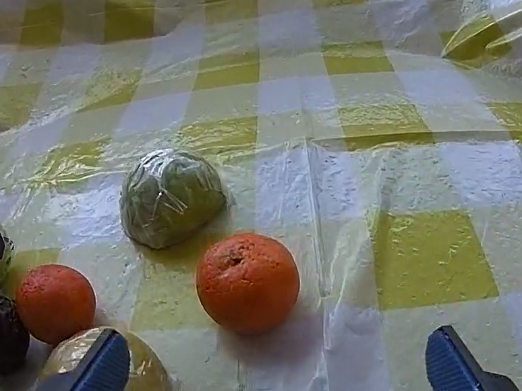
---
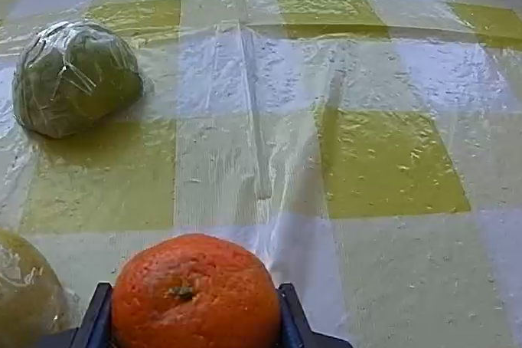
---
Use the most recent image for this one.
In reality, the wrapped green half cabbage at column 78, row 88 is 5.7 centimetres wide.
